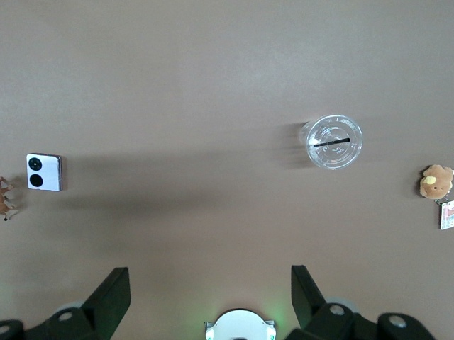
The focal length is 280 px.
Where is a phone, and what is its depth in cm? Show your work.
Position in the image: (45, 172)
Opposite edges: (44, 154), (44, 190)
Span in the image = 190 - 154 = 36 px
True span ≈ 8.8 cm
Depth = focal length * true span / span in the image = 280 * 8.8 / 36 = 68.4 cm
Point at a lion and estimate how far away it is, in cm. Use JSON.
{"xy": [3, 206], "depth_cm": 64.9}
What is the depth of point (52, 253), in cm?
70.9
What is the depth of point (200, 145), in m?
0.629
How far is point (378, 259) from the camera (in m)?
0.680
